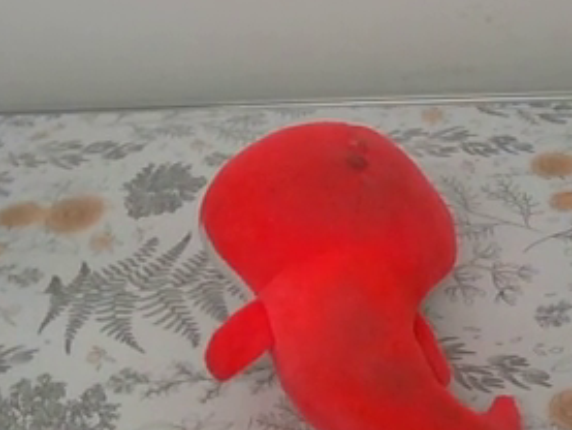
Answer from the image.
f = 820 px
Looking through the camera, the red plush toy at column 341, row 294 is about 360mm away.
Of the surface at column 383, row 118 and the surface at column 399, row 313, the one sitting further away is the surface at column 383, row 118.
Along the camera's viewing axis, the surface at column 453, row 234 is 423mm out.
